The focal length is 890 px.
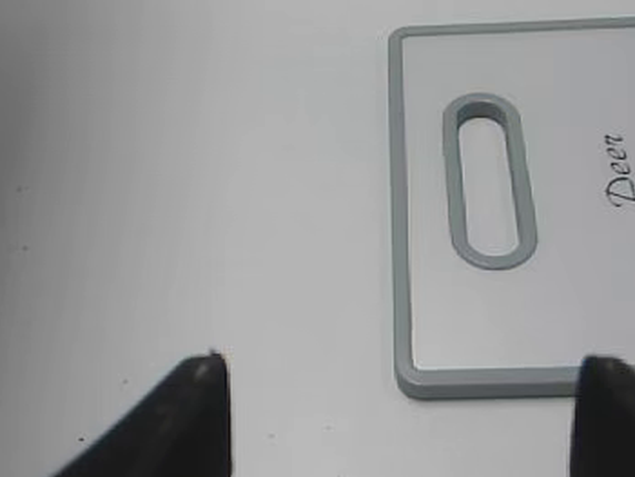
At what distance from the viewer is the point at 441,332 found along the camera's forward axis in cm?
38.9

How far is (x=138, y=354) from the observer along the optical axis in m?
0.401

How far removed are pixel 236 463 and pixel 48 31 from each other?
30.3 cm

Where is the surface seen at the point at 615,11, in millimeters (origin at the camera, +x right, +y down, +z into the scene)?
(174, -132, 503)

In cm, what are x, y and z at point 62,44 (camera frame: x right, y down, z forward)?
(-14.9, -11.4, 53.2)

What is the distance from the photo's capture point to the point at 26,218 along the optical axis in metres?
0.454

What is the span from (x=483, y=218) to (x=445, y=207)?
19mm

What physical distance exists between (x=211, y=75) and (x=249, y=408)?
20.7 cm

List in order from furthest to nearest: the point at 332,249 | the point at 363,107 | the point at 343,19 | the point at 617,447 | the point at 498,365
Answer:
the point at 343,19 → the point at 363,107 → the point at 332,249 → the point at 498,365 → the point at 617,447

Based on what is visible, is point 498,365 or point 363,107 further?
point 363,107

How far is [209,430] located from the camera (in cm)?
10.9

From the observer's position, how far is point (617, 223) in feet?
1.348

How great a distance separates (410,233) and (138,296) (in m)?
0.129

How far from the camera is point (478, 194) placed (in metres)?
0.432

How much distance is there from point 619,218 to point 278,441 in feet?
0.616

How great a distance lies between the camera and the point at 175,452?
0.316ft

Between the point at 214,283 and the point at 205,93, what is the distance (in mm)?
128

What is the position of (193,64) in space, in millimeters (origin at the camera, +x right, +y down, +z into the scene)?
(-71, -100, 510)

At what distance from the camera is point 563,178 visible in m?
0.430

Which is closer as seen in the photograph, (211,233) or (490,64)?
(211,233)

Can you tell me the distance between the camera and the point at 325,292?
0.410 meters

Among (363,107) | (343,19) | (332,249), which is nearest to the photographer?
(332,249)

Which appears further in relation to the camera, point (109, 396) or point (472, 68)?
point (472, 68)
